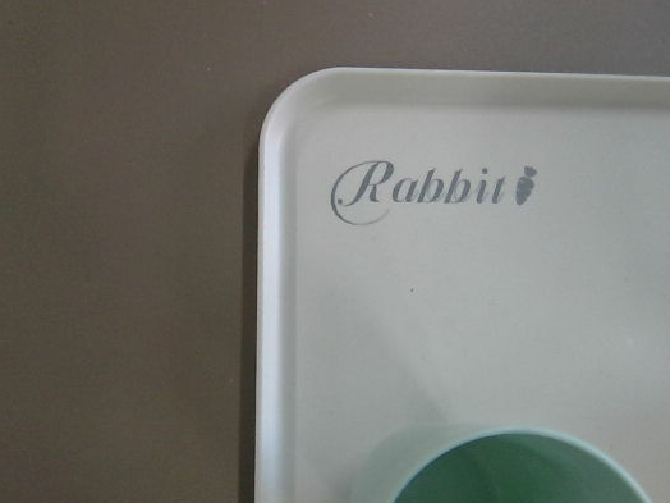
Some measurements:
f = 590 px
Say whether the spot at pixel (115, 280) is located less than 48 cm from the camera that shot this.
yes
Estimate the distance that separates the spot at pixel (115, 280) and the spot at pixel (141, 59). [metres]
Just about 0.093 m.
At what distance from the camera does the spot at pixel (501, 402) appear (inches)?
I'd say 9.4 in.
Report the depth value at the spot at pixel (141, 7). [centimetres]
It's about 24.9 cm away.
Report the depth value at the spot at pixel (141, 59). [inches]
Roughly 9.7 in.
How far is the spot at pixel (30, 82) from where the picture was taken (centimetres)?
Somewhere near 24.0 cm.
